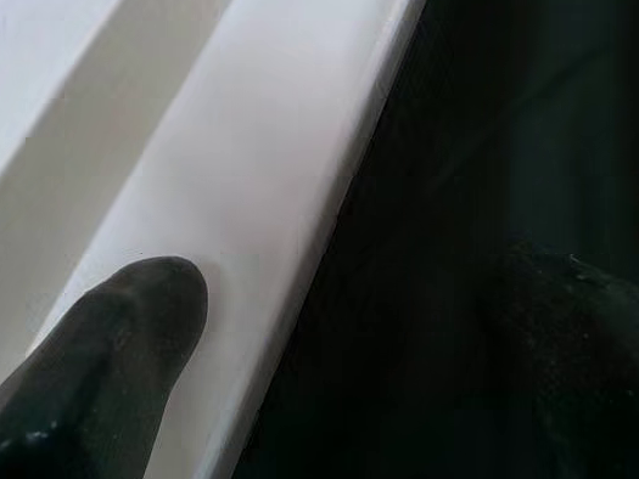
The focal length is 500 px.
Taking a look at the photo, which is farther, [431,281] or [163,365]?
[431,281]

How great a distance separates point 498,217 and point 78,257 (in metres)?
0.10

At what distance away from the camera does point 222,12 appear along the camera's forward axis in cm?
14.6

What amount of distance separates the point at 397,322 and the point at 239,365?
3.5 centimetres

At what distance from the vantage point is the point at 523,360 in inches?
3.49

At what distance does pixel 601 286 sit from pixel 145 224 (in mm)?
93

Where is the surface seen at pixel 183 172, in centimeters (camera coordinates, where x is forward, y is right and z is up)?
(12.0, -3.3, 1.7)

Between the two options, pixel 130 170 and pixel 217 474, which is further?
pixel 130 170

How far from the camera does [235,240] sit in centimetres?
10.9

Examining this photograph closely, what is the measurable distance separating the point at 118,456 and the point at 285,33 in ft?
0.37

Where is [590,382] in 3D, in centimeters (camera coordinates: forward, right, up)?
(7.1, 3.8, -2.0)

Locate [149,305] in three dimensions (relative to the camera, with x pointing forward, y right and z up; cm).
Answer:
(7.5, -2.6, -1.0)

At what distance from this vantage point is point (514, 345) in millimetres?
92

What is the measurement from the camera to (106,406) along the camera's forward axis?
60mm

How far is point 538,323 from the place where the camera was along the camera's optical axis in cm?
8.3

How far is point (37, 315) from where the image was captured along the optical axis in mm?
105

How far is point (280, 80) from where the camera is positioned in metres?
0.13

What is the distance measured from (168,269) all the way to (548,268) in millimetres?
63

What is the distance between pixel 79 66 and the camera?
0.11 metres
